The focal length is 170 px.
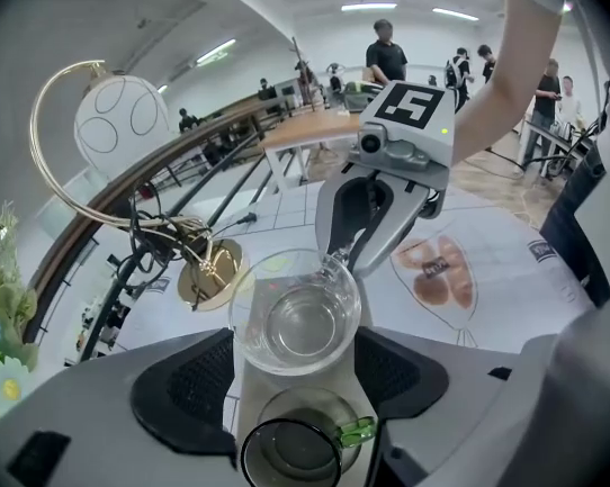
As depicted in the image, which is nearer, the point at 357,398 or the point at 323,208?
the point at 357,398

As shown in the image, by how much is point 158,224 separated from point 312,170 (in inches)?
89.01

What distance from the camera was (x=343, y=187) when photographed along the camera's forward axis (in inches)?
6.17

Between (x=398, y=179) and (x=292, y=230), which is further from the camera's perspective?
(x=292, y=230)

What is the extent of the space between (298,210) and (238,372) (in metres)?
0.322

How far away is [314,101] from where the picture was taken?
2243 millimetres

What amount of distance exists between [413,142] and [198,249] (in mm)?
342

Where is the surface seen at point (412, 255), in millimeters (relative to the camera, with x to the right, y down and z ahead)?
(167, 19, 244)

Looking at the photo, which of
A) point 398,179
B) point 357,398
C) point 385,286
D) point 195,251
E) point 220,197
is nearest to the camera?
point 357,398

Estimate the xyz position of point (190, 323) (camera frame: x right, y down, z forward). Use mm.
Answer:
(-190, 135, 235)

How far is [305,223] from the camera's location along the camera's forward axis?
34.6 cm

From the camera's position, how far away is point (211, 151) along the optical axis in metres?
2.828

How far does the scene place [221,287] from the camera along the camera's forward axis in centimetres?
25.5

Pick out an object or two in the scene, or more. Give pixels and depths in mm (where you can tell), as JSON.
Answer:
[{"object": "clear glass cup", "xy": [295, 323]}, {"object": "narrow beige tray", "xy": [257, 393], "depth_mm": 110}, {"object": "green handle", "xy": [356, 432]}]

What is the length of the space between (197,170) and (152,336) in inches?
147.55

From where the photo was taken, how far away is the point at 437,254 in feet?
0.766

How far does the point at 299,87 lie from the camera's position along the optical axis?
2047mm

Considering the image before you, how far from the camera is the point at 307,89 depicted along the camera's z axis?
208.0cm
